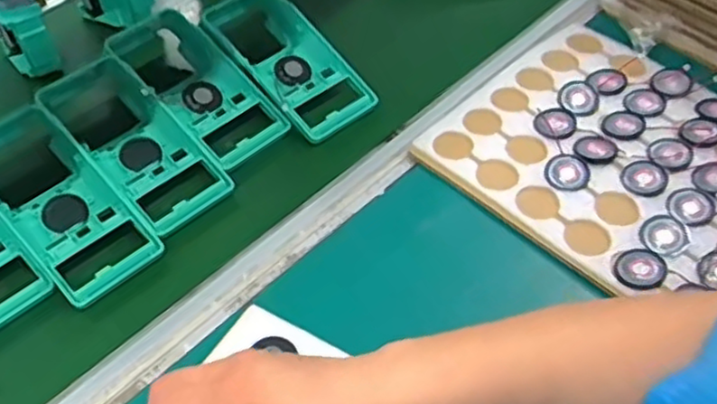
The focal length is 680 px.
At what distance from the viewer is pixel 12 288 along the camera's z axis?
1.682ft

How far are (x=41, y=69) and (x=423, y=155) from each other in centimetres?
38.3

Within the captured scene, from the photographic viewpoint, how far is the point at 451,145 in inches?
23.28

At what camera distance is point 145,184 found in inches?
22.37

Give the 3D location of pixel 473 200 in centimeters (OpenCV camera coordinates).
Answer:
(9.4, -0.1, 56.0)

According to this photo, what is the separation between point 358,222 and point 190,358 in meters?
0.171

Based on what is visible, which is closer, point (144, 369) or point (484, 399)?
point (484, 399)

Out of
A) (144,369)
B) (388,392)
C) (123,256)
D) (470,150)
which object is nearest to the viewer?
(388,392)

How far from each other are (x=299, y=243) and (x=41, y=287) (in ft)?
0.638

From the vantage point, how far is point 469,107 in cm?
62.4

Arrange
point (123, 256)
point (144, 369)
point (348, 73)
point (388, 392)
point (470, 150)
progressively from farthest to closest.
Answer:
1. point (348, 73)
2. point (470, 150)
3. point (123, 256)
4. point (144, 369)
5. point (388, 392)

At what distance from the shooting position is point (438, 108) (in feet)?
2.077

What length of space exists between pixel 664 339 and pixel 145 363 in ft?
1.090

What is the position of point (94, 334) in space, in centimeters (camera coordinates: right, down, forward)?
(-19.5, 9.8, 49.7)

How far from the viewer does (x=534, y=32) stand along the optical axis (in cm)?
70.2

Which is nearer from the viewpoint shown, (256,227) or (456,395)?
(456,395)

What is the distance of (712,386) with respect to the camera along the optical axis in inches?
13.07

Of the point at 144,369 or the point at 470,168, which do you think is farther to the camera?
the point at 470,168

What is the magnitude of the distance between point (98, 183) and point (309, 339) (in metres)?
0.223

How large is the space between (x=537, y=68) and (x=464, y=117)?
109 millimetres

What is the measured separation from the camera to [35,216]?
1.778 ft

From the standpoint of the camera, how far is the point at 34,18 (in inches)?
25.16

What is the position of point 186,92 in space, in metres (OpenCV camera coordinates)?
(-0.157, -0.099, 0.632)
